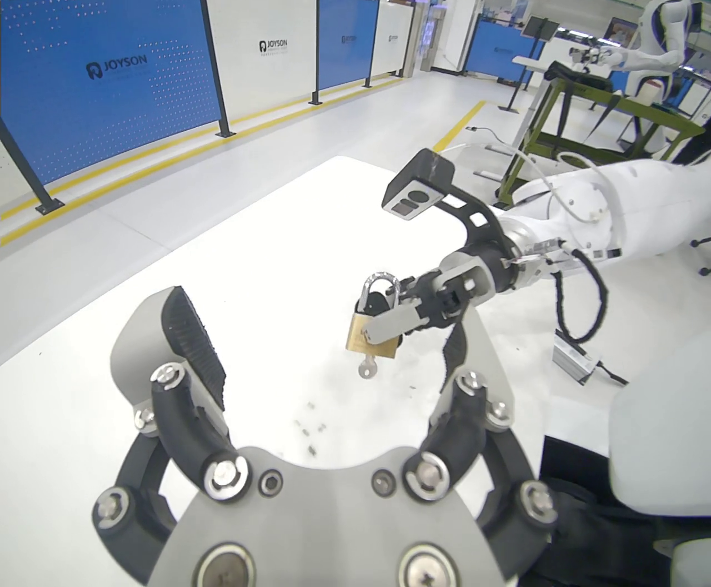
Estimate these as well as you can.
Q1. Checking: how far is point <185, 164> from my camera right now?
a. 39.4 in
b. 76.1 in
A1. b.

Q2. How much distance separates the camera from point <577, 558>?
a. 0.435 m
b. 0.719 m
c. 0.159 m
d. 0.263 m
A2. a.

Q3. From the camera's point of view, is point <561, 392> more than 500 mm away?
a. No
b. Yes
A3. b.

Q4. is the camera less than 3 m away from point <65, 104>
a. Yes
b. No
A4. a.

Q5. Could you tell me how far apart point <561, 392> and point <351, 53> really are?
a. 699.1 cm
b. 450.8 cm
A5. b.

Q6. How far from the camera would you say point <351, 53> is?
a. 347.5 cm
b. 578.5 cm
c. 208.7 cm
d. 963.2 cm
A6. a.

